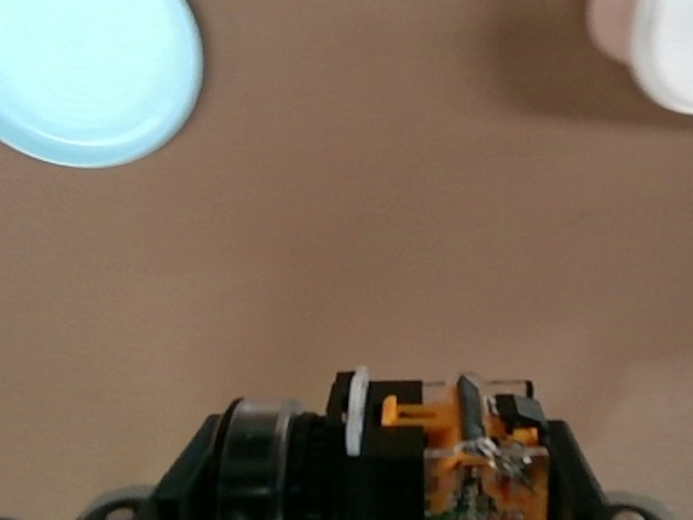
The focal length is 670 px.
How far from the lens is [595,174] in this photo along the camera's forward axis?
64.1cm

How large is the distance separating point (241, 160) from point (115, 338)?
212mm

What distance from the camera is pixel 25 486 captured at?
72.7cm

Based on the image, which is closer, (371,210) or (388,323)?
(371,210)

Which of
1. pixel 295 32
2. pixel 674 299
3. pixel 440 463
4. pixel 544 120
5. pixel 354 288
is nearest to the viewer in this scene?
pixel 440 463

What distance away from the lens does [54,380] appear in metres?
0.679

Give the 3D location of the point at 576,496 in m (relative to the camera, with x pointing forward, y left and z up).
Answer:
(0.120, -0.042, -0.043)

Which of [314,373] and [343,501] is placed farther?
[314,373]

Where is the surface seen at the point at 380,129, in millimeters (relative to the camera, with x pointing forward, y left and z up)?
(604, -31, 119)

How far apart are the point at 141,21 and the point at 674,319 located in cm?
61.9

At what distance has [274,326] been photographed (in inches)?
26.71

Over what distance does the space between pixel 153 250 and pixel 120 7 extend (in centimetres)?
21.1

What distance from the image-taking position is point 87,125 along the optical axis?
1.889ft

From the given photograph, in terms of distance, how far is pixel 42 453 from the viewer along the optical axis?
2.339 feet

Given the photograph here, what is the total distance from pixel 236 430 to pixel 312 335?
54.9 cm

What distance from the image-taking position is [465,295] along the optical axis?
685 millimetres

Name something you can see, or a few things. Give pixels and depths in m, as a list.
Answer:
- orange switch (432, 494): 0.125 m

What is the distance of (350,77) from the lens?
582mm
